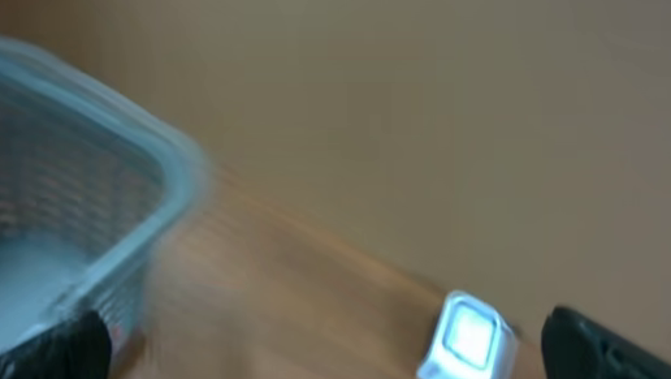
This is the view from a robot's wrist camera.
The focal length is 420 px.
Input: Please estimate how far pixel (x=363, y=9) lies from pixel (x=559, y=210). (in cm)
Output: As the crow flies, pixel (x=363, y=9) to pixel (x=559, y=210) is 37.0 cm.
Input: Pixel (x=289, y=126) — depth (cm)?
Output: The distance from the camera to pixel (x=289, y=126) is 65.6 cm.
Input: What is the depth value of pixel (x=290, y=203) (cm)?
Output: The z-distance from the camera to pixel (x=290, y=203) is 75.3 cm.
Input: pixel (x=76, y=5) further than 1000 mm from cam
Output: no
